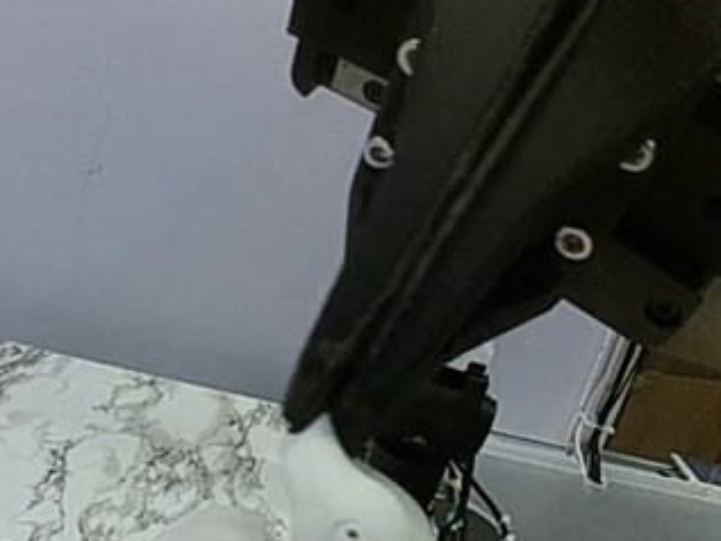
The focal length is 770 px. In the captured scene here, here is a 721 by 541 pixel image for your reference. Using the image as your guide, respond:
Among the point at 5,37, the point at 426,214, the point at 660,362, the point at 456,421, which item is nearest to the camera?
the point at 426,214

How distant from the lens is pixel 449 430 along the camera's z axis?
0.519 m

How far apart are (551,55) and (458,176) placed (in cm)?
2.4

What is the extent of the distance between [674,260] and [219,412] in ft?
1.902

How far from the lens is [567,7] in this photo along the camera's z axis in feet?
0.334

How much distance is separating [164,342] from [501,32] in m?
0.699

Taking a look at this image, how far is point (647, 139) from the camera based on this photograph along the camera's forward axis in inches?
3.82

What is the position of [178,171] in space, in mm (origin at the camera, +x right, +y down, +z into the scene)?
(-172, -96, 718)

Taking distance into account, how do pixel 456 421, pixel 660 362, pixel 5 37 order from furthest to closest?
pixel 660 362, pixel 5 37, pixel 456 421

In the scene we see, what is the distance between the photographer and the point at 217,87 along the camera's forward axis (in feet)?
2.299

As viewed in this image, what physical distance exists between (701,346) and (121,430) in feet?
8.310

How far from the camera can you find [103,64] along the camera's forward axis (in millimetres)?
688

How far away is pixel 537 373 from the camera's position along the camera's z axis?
79.0 cm

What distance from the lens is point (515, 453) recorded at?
770 mm

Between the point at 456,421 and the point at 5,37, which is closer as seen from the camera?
the point at 456,421

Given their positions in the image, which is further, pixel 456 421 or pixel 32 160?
pixel 32 160

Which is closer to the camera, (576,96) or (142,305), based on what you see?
(576,96)

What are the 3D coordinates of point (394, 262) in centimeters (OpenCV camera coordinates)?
(0.4, -0.1, 8.6)

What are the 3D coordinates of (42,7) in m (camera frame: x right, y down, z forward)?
(-0.299, -0.260, 0.669)

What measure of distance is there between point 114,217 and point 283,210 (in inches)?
6.50

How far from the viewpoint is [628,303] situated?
14.5 cm

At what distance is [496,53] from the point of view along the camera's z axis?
0.097m

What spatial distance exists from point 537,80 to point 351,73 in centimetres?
7.3
